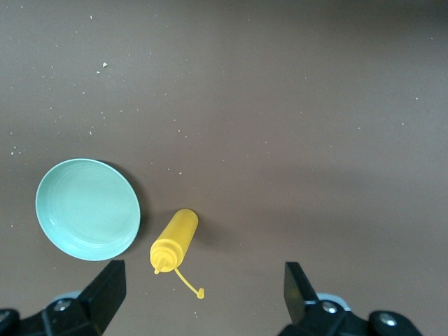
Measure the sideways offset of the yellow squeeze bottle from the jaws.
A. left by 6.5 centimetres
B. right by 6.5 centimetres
A. left by 6.5 centimetres
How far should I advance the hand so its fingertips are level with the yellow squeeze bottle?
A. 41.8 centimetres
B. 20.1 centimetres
B. 20.1 centimetres
